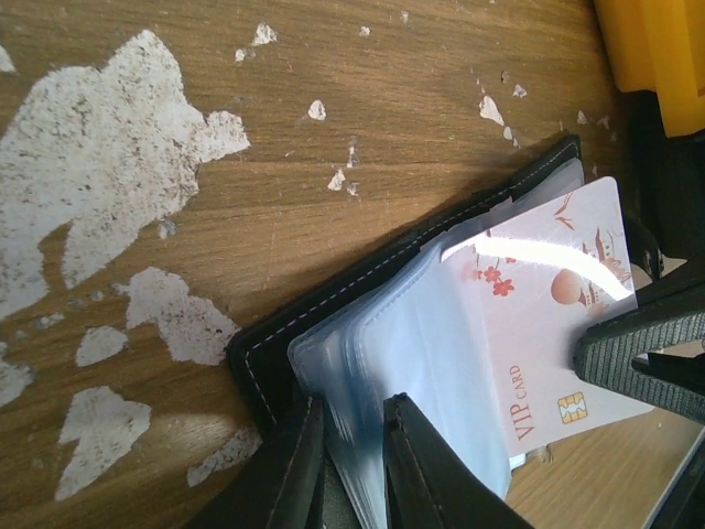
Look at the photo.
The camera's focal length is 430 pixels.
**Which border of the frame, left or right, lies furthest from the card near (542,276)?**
left

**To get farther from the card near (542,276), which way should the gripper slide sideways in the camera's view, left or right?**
left

